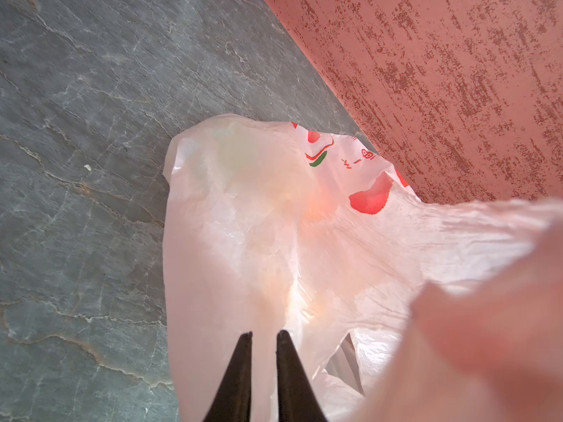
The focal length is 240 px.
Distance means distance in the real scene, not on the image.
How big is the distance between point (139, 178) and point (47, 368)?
0.148m

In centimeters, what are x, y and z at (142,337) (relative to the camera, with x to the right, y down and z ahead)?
(-11.3, 9.6, 18.5)

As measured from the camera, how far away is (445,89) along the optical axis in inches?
20.00

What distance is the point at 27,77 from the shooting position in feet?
0.608

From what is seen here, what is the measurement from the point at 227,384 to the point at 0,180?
0.218 meters

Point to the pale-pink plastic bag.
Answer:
(240, 227)

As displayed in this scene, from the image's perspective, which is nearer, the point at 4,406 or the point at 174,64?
the point at 4,406

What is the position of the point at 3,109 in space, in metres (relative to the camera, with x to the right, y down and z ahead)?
(-0.217, -0.074, 0.169)

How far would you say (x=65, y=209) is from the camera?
0.177 meters

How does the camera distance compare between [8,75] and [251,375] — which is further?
[8,75]

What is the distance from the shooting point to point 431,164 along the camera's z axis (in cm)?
62.1

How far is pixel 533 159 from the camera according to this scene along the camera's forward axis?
0.537m

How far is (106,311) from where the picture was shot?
6.89 inches

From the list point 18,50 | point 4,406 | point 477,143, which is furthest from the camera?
point 477,143

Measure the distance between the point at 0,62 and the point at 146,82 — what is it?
113mm

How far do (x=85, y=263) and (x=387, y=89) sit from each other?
608 millimetres

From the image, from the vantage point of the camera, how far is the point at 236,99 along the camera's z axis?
0.343m

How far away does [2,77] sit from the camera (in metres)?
0.175
